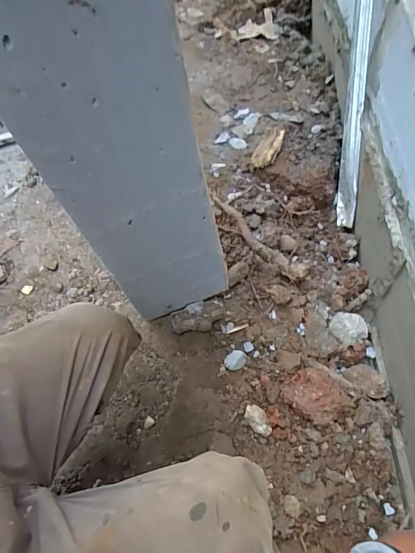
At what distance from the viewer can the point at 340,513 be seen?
0.625m

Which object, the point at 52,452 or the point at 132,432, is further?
the point at 132,432

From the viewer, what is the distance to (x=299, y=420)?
712 mm

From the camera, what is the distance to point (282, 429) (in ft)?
2.228

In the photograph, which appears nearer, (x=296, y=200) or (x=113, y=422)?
(x=113, y=422)

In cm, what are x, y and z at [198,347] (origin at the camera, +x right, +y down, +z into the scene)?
(-1.6, 15.0, 75.5)

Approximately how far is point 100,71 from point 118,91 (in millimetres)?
23

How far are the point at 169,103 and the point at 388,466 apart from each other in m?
0.723

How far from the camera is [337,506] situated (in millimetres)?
632

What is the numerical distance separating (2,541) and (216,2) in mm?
1608

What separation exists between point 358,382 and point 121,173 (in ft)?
2.027

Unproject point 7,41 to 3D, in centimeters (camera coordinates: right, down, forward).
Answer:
(-15.1, -17.2, 32.1)

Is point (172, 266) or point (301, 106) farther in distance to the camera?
point (301, 106)

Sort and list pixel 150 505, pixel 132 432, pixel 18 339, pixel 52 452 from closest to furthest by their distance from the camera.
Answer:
pixel 150 505 → pixel 52 452 → pixel 18 339 → pixel 132 432

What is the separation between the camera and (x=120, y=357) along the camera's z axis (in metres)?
0.513

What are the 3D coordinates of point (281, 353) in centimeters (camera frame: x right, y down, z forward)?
(15.3, 16.9, 78.7)

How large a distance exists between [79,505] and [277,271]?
61.6 centimetres

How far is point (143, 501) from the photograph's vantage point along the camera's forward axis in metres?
0.346

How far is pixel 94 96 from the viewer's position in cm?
37.5

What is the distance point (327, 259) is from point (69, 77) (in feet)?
2.384

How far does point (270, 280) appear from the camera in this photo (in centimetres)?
86.8

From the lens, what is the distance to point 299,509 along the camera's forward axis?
1.993ft

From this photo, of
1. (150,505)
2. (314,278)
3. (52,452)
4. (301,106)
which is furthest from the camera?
(301,106)
